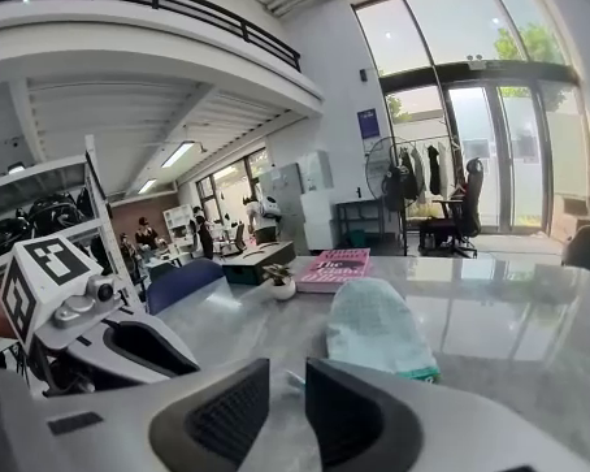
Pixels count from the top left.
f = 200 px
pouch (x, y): (376, 323)
